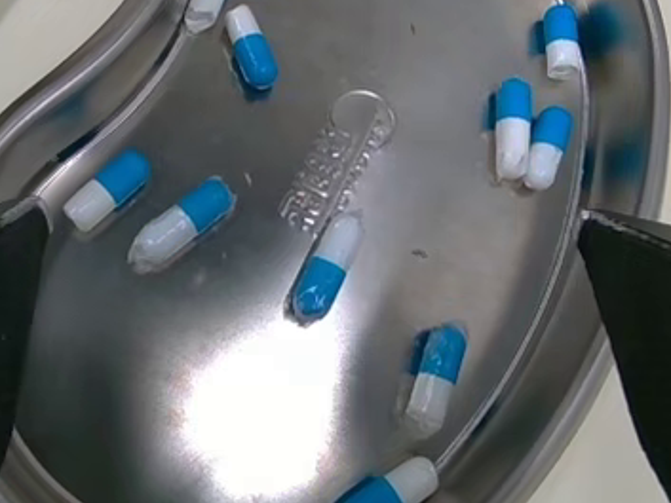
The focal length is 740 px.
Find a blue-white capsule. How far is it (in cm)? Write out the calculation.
Position in the image: (168, 234)
Edge pixels: (131, 265), (227, 188)
Size in the image = √((227 - 131)² + (265 - 188)²) = 123 px
Actual size ≈ 2.5 cm
Distance from the camera = focal length × actual size / size in the image = 740 × 2.5 / 123 = 15.0 cm
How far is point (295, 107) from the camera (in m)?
0.164
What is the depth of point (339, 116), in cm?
16.5
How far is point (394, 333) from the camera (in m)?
0.151
